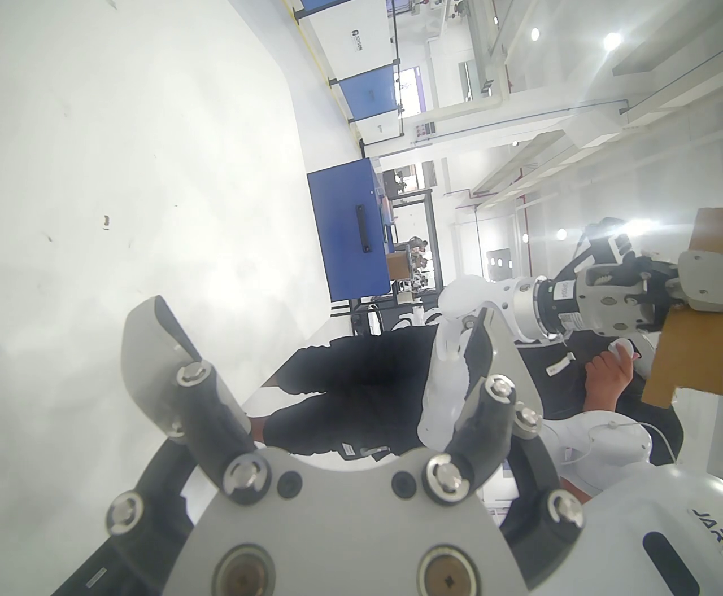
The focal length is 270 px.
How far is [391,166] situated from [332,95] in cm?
223.7

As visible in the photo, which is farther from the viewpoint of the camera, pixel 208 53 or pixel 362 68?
pixel 362 68

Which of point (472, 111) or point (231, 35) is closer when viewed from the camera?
point (231, 35)

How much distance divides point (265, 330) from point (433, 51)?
7.529m

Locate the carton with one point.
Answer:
[682,362]

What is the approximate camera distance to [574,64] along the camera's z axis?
13.015ft

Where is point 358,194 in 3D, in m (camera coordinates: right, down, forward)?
(0.024, -0.301, 0.787)

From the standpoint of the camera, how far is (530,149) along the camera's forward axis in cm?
570.3

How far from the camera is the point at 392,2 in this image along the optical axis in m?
2.954

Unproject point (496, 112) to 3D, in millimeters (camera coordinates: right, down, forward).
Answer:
(2634, -3364, 4708)

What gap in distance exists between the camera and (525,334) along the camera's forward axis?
308 mm

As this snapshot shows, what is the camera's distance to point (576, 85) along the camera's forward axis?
162.55 inches

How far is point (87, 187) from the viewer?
18.3 centimetres

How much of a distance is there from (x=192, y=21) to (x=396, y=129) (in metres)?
6.028

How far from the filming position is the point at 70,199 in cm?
17.2

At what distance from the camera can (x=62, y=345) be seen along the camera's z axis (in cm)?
15.7

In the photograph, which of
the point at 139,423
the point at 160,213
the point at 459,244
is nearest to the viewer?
the point at 139,423

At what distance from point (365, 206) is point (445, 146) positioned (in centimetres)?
564.2
